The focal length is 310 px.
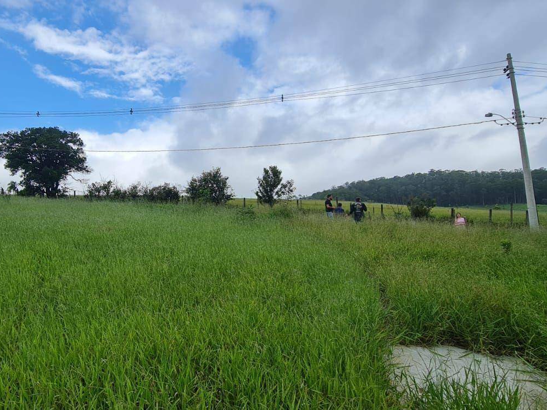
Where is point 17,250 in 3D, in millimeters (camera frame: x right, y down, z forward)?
(-4029, 718, 4163)

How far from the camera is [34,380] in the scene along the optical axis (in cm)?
162

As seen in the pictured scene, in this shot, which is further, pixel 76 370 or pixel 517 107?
pixel 517 107

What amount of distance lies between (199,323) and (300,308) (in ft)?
3.53

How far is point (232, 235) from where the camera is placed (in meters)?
7.08

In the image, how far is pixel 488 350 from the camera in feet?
10.2

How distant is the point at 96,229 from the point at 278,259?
165 inches

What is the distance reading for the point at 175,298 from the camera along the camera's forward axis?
10.1 feet

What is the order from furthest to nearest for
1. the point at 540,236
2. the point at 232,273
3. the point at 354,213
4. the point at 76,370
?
1. the point at 354,213
2. the point at 540,236
3. the point at 232,273
4. the point at 76,370

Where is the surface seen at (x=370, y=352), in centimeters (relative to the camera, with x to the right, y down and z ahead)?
(66, 107, 242)

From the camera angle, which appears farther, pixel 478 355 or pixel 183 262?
pixel 183 262

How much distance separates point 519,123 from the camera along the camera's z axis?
1571 centimetres

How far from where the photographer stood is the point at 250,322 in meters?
2.61

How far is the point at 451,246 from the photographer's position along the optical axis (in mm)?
7061

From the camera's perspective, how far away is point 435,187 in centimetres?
5643

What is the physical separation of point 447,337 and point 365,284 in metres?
1.03

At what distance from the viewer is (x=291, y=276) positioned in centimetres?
415

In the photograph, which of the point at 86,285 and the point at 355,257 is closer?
the point at 86,285

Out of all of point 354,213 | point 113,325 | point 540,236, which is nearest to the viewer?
point 113,325

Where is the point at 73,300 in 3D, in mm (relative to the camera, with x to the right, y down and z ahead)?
(-2040, 979, 2801)

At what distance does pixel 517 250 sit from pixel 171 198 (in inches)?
643

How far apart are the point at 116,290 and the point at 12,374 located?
1507mm

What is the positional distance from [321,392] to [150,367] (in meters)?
1.05
